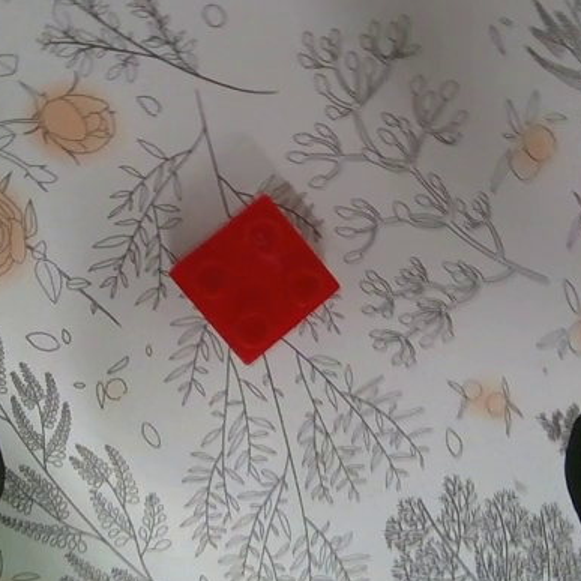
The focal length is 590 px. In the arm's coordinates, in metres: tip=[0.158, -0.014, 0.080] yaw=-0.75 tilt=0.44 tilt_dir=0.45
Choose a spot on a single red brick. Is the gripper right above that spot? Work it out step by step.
Single red brick: at (254, 276)
Spot straight below the gripper: (245, 357)
Offset right in the picture ≈ 0.003 m
Offset up in the picture ≈ 0.020 m
Picture right, in the arm's axes = (cos(yaw), sin(yaw)) = (cos(-0.75), sin(-0.75)) = (0.732, -0.682)
Picture up, in the arm's axes = (-sin(yaw), cos(yaw)) = (0.682, 0.732)
Move = offset right × picture right + offset up × picture up = 0.003 × (0.732, -0.682) + 0.020 × (0.682, 0.732) = (0.016, 0.013) m
Goal = tip + move = (0.158, -0.014) + (0.016, 0.013) = (0.174, -0.001) m
Length of the move = √(0.016² + 0.013²) = 0.021 m
Lined up (within 0.02 m)? 0.021 ≥ 0.02, so no
